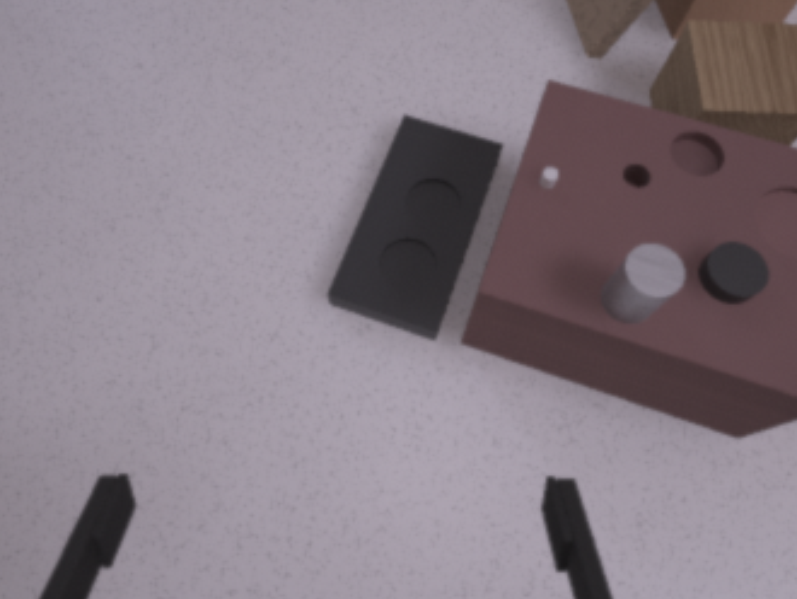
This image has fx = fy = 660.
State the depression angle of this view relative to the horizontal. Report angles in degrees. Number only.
70
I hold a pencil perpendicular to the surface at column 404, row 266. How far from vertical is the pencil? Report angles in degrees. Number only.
0
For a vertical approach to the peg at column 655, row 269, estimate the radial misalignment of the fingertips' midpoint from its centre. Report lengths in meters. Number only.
0.134
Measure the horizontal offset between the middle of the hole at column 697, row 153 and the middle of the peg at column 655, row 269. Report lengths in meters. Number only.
0.080
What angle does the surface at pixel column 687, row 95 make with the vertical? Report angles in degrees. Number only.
1
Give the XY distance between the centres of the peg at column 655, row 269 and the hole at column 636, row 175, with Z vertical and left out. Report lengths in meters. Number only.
0.059
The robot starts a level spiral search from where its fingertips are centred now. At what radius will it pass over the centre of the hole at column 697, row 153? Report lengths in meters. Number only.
0.211
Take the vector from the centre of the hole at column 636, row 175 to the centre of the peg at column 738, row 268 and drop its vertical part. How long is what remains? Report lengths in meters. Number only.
0.057
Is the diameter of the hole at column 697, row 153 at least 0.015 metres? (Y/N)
Y.
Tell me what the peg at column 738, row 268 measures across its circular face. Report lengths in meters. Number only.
0.024
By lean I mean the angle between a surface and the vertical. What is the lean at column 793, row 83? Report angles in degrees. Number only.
90
